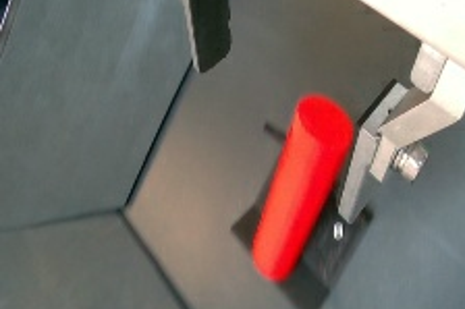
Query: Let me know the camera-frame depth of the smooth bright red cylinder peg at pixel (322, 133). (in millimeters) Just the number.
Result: 252
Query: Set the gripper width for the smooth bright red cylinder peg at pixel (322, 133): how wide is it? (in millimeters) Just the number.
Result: 51
